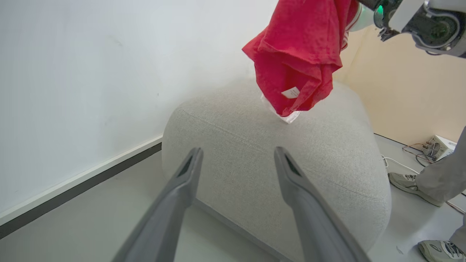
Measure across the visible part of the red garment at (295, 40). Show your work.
Real size ~ 12.6 cm
Endpoints: (270, 22), (335, 71)
Apparent size = sqrt((335 - 270)**2 + (71 - 22)**2) = 81 px
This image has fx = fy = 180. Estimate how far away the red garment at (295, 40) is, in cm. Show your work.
Distance from the camera = focal length * real size / apparent size = 180 * 12.6 / 81 = 28.0 cm
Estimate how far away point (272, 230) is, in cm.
39.4
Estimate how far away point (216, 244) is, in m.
0.507
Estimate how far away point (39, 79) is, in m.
0.352
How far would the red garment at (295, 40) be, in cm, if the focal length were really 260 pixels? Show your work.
Distance from the camera = focal length * real size / apparent size = 260 * 12.6 / 81 = 40.4 cm
